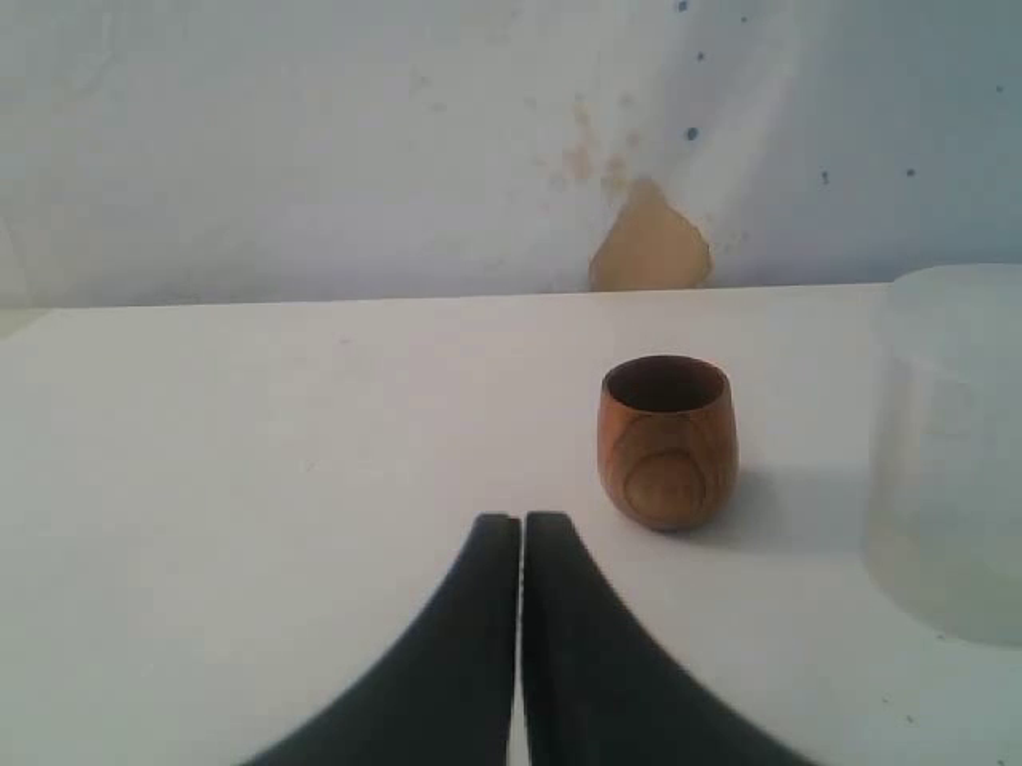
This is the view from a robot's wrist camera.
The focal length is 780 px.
Operator: Would the claim 'the small brown wooden cup at (668, 434) sits to the left of the frosted plastic cup at (946, 498) from the camera's view' be a mistake?
Robot: No.
Operator: If a box is put right beside the small brown wooden cup at (668, 434) on its right-hand side in the picture, is it horizontally closer to the frosted plastic cup at (946, 498) than the small brown wooden cup at (668, 434) is?
Robot: Yes.
